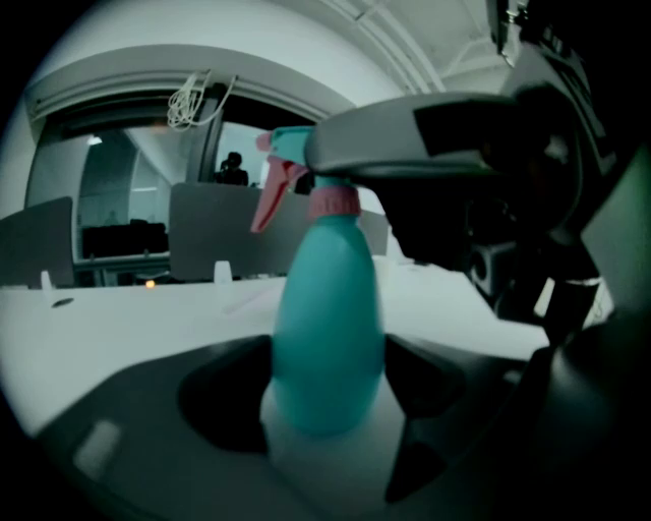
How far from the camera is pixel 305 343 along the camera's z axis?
0.204 feet

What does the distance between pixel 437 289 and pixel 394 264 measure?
18.1 cm

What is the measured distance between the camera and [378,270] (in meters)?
0.371

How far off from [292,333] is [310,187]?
113.1cm

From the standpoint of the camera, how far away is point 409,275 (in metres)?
0.566

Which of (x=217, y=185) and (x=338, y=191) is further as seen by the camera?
(x=217, y=185)

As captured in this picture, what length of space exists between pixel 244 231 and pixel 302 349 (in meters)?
0.377

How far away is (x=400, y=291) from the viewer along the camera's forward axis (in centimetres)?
37.5

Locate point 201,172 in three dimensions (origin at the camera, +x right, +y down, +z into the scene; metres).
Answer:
(-0.583, -0.411, 0.538)

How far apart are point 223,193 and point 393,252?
42.54 inches

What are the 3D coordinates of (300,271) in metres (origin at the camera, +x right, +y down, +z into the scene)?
(-0.013, 0.005, 0.072)

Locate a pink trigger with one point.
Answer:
[265, 204]

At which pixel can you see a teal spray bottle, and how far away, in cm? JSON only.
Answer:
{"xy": [326, 335], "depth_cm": 6.1}

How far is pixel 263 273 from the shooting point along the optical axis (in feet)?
1.333

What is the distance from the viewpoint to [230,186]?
321 millimetres

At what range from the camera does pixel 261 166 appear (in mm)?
3483

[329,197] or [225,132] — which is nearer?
[329,197]

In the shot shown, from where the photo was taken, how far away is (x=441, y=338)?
17.6 centimetres

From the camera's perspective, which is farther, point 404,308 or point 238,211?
point 238,211
